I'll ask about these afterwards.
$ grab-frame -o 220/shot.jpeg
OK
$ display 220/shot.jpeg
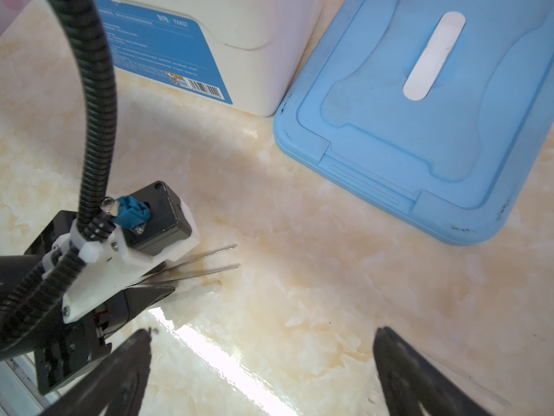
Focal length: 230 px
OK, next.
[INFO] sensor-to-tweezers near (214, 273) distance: 24 cm
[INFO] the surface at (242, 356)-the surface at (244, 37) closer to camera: the surface at (244, 37)
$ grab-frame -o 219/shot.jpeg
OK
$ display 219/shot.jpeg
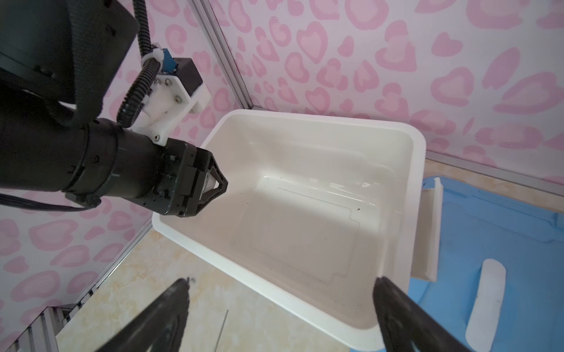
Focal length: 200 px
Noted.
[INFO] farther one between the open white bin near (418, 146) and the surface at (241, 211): the surface at (241, 211)
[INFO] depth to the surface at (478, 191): 33 cm
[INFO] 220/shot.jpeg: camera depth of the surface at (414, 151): 24 cm
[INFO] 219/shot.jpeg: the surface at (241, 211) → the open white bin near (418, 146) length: 35 cm
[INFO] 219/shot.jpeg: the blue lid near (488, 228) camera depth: 30 cm
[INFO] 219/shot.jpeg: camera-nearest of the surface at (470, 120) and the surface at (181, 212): the surface at (181, 212)
